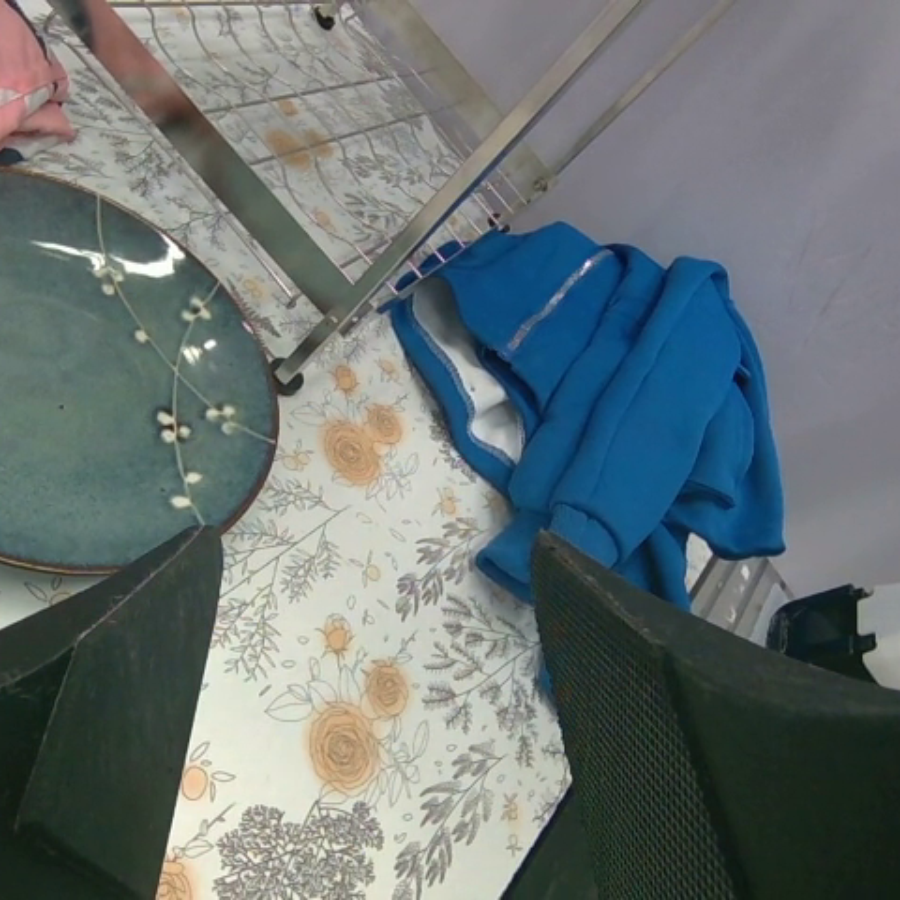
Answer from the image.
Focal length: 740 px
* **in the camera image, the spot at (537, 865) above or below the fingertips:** below
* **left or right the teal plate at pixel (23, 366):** left
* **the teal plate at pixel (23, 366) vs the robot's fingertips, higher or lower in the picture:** higher
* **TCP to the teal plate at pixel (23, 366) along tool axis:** 15.9 cm
